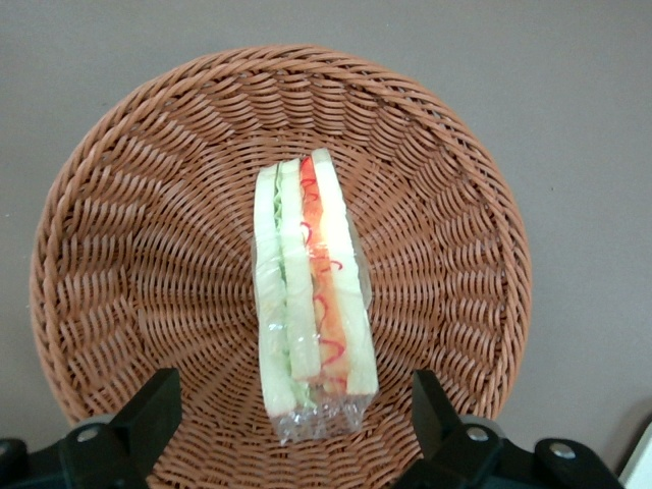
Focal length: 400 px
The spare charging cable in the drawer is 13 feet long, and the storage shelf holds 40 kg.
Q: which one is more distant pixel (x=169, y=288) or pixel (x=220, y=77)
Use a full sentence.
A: Of pixel (x=169, y=288) and pixel (x=220, y=77), the camera is farther from pixel (x=169, y=288).
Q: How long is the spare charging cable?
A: 13 feet
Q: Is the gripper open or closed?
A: The gripper is open.
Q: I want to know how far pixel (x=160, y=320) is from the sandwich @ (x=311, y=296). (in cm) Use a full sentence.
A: The estimated distance from the sandwich @ (x=311, y=296) to pixel (x=160, y=320) is 15.8 centimetres.
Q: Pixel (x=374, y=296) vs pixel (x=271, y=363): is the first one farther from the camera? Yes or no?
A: Yes.
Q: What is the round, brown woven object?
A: It is a wicker basket.
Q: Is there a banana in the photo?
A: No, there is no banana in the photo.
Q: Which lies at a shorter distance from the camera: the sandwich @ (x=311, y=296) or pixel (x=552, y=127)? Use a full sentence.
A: When the sandwich @ (x=311, y=296) and pixel (x=552, y=127) are compared by distance to the camera, the closer is the sandwich @ (x=311, y=296).
